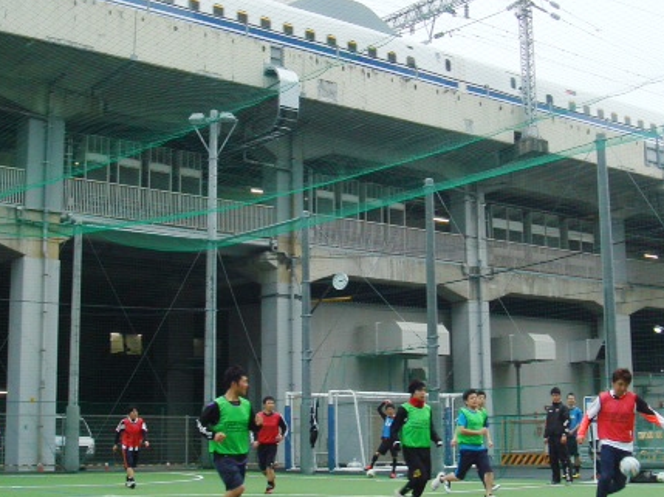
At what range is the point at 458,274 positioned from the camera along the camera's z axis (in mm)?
44702

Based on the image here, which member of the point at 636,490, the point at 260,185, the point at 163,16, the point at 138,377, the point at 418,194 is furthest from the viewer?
the point at 138,377

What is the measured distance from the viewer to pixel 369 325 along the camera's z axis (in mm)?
42870

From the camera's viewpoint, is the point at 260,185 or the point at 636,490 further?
the point at 260,185

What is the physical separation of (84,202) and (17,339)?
16.3ft

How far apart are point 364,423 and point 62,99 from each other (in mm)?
14350

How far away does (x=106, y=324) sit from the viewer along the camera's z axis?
47.8m

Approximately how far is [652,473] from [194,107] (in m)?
19.9

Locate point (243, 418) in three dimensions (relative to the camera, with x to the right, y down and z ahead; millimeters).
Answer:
(-960, 1853, 11494)

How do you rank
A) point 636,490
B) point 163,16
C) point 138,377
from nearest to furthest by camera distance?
point 636,490 → point 163,16 → point 138,377

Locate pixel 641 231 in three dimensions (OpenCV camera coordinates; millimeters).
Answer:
(14412, -792, 48654)

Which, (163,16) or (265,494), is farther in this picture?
(163,16)

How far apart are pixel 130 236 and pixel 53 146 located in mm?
3812

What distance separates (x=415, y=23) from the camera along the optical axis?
4954 centimetres

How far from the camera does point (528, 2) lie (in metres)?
31.6

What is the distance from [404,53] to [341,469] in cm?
1728

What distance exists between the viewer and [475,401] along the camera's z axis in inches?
641

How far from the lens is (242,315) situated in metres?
44.2

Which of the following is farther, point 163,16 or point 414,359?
point 414,359

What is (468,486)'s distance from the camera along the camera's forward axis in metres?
22.1

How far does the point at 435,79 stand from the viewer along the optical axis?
1630 inches

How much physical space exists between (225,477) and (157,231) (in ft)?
81.5

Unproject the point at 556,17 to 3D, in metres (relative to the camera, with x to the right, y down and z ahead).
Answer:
(5.22, -5.36, 24.27)
